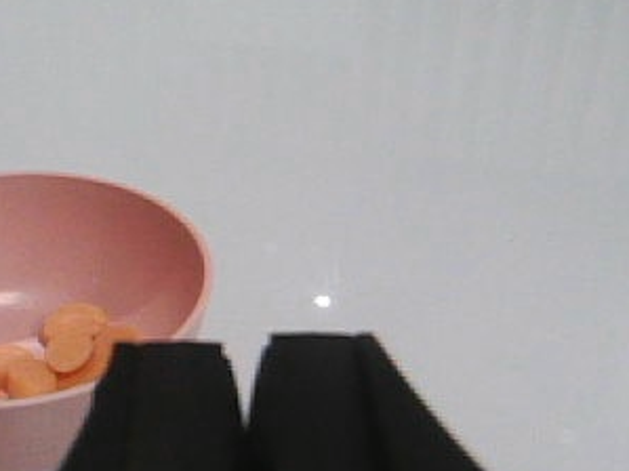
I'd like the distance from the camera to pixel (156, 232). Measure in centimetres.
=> 39.2
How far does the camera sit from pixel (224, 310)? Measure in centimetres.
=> 43.2
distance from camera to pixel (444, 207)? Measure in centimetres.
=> 52.3
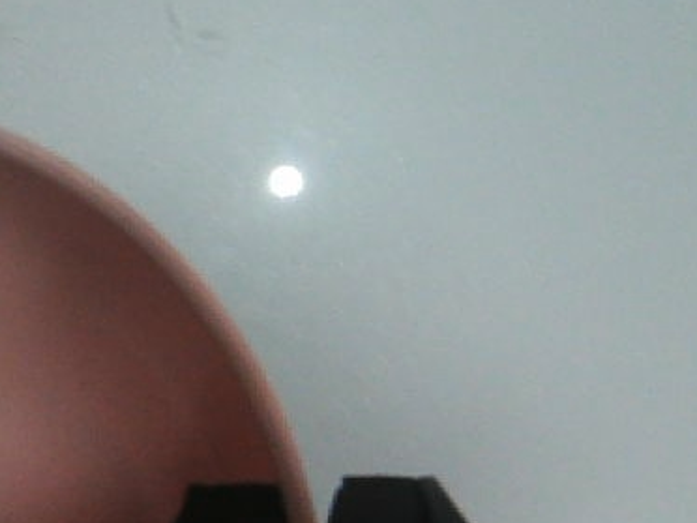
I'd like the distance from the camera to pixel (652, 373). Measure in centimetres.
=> 32.1
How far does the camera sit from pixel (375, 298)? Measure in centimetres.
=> 33.3
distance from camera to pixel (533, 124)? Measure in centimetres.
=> 36.6
